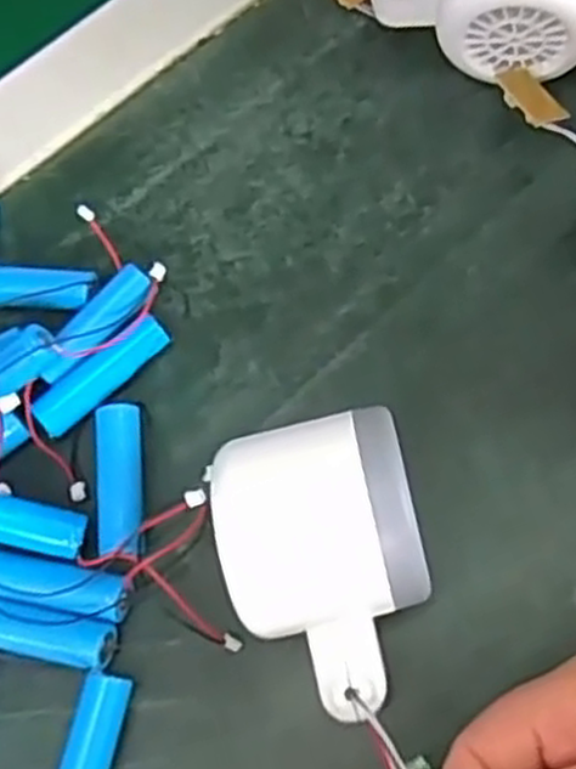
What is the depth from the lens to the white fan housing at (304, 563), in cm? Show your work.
Edges: (286, 426), (358, 723)
True size parallel to the image plane: about 9.0 cm
Size in the image = sqrt((358 - 286)^2 + (723 - 426)^2) = 306 px
Focal length: about 920 px
Distance from the camera = focal length * true size / size in the image = 920 * 9.0 / 306 = 27.1 cm
